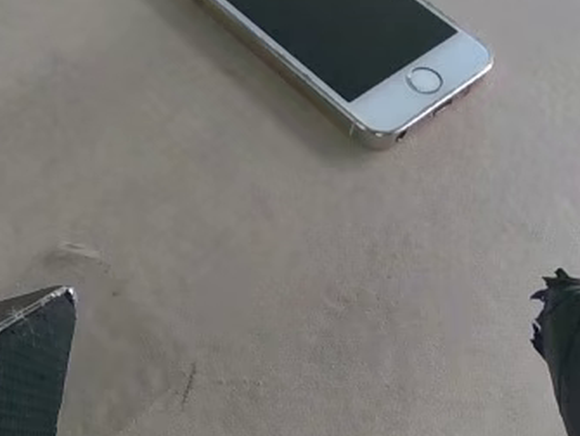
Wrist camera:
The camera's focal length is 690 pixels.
Operator: distance camera pixel column 142, row 291
Robot: 163 mm
Operator: Find which of pixel column 19, row 135 and pixel column 302, row 355 lies farther from the camera.
Robot: pixel column 19, row 135
Operator: Quick one: depth of pixel column 483, row 96?
Robot: 210 mm
